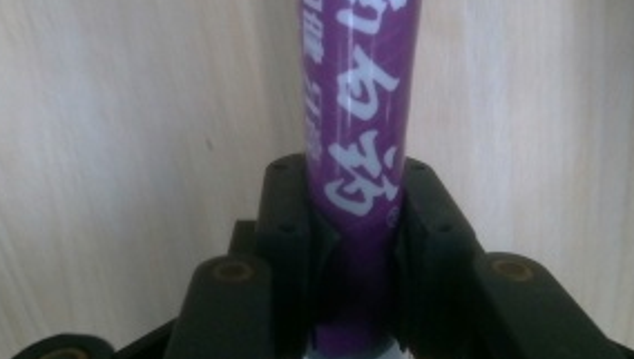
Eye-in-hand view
How big is the depth gap between the spot at pixel (490, 90) and the toothpaste tube @ (353, 94)?
A. 0.216 metres B. 0.120 metres C. 0.390 metres D. 0.067 metres
D. 0.067 metres
Distance of the spot at pixel (532, 270) from camera < 0.2 metres?
A. No B. Yes
B. Yes
Can you tell how far the spot at pixel (394, 141) is from the camera?
A. 0.071 metres B. 0.128 metres
A. 0.071 metres
What's the length of the vector from the spot at pixel (490, 90) to the toothpaste tube @ (353, 94)?
A. 0.080 metres B. 0.140 metres
A. 0.080 metres
Estimate how far from the lens the spot at pixel (260, 275) is.
A. 0.069 metres B. 0.017 metres C. 0.043 metres D. 0.027 metres
A. 0.069 metres
what depth is the spot at pixel (340, 302) at
A. 0.053 metres B. 0.125 metres C. 0.081 metres D. 0.034 metres
C. 0.081 metres
Find the depth of the spot at pixel (510, 286).
A. 0.067 metres B. 0.035 metres
A. 0.067 metres
Measure how far the spot at pixel (329, 1) and the spot at pixel (510, 286) are from each other.
A. 0.083 metres B. 0.045 metres
B. 0.045 metres
